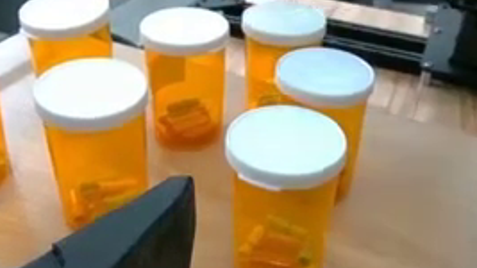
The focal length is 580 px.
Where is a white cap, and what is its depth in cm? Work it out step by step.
Pixel: (284, 143)
Endpoints: (225, 147), (345, 147)
Size in pixels = 345 − 225 = 120 px
Real size ≈ 4.4 cm
Distance = focal length × real size ÷ size in pixels = 580 × 4.4 ÷ 120 = 21.3 cm
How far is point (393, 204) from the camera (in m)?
0.29
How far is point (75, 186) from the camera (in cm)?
24.5
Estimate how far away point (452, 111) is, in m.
0.64
